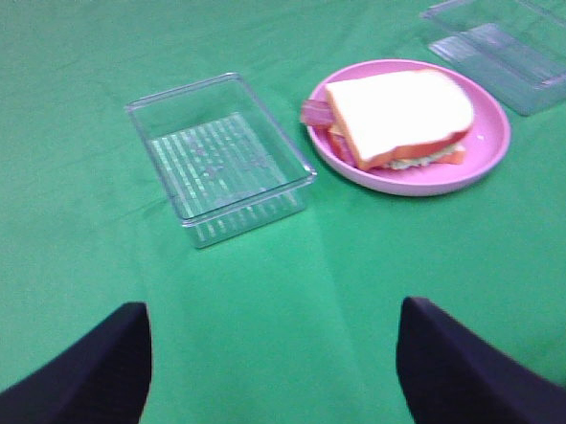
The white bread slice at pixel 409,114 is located 40.9 cm from the end effector's fingertips.
